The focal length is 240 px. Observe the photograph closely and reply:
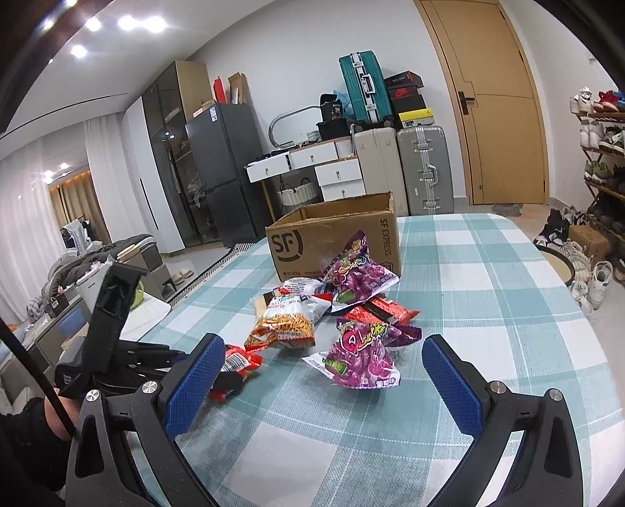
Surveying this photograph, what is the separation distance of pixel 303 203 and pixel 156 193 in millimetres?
2195

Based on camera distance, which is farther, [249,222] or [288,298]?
[249,222]

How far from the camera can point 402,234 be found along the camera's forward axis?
48.4 centimetres

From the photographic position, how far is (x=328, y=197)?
1909 mm

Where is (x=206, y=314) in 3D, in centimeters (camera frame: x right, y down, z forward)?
(-20.6, 8.0, 38.4)

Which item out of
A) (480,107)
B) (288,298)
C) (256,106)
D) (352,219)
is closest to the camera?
(288,298)

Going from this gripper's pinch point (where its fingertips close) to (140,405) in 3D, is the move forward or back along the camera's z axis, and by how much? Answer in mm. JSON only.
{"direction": "back", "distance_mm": 78}

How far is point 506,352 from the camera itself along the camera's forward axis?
16.9cm

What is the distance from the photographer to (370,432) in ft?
0.50

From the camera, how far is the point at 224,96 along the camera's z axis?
1910mm

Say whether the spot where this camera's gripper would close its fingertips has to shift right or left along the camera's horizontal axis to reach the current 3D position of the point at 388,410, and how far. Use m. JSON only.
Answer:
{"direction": "right", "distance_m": 0.051}

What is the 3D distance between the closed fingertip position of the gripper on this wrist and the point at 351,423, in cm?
9.6

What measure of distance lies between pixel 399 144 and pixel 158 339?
174.9cm

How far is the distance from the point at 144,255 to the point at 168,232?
159.6 centimetres

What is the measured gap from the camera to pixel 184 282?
197.3cm

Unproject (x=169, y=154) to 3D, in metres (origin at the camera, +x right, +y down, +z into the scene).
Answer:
(-1.863, -1.397, 2.213)

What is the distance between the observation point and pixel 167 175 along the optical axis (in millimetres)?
2380

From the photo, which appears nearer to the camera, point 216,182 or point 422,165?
point 422,165

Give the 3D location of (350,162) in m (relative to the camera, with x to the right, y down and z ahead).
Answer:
(0.208, -0.812, 1.690)

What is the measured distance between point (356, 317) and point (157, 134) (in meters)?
3.28

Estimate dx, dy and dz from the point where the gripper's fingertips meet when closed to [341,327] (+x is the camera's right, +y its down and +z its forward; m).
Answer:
(0.016, 0.019, 0.096)

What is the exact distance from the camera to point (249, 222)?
2.27 m

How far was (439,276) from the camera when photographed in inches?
12.39

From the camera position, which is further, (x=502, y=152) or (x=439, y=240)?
(x=502, y=152)

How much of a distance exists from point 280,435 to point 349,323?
0.402 ft

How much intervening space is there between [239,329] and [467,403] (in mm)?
316

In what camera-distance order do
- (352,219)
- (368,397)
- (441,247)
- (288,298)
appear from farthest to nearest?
(441,247) → (352,219) → (288,298) → (368,397)
